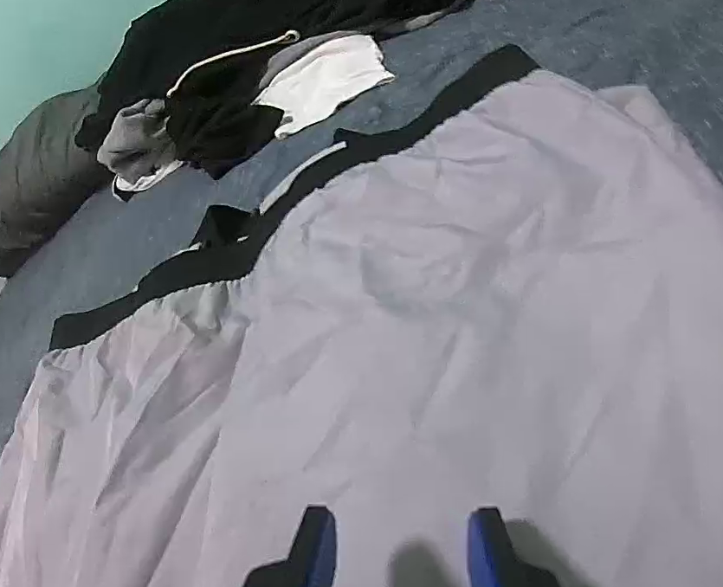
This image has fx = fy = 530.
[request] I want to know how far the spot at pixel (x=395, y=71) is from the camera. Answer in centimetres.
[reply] 50.3 centimetres
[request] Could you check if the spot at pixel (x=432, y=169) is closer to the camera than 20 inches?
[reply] Yep
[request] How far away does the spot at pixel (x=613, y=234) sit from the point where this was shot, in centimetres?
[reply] 17.9 centimetres
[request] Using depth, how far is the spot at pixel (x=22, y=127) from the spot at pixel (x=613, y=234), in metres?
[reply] 1.256 metres
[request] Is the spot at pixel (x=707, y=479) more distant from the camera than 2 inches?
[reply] Yep
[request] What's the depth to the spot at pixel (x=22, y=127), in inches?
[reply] 39.5 inches
